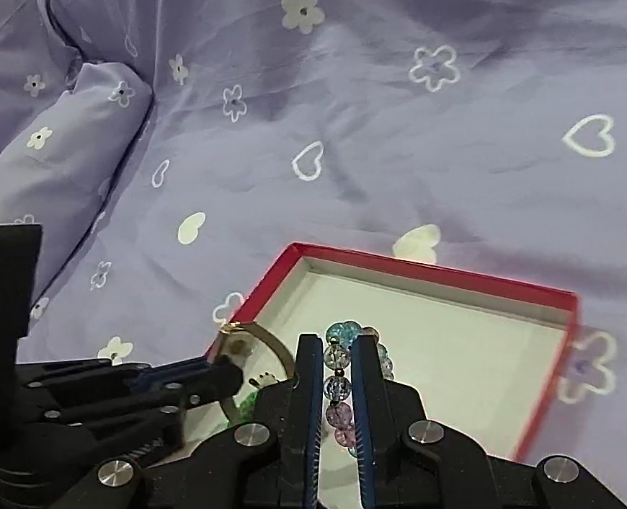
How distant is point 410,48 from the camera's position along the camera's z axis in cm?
34.1

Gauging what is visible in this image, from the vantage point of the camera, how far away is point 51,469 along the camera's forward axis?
0.387ft

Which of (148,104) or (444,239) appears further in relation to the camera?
(148,104)

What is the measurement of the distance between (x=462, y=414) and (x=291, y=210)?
230 mm

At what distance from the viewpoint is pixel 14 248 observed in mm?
125

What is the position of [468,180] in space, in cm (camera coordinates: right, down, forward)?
(10.7, -5.0, 29.1)

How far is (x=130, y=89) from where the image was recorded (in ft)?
1.968

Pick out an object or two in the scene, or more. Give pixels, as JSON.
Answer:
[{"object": "pastel glass-bead bracelet", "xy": [340, 386]}]

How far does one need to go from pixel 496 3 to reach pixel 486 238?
189 mm

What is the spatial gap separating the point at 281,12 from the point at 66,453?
0.404m

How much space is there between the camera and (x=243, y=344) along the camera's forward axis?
250mm

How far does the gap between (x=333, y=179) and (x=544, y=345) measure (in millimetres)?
220

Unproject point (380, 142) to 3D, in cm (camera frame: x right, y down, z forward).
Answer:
(5.4, -9.0, 34.8)

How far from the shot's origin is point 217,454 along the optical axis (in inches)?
2.82

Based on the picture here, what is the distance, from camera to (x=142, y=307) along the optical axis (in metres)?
0.406

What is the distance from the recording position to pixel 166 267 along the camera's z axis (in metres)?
0.425

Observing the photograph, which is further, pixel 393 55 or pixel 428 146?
pixel 393 55

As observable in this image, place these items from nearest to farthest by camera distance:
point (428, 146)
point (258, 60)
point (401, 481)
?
point (401, 481), point (428, 146), point (258, 60)
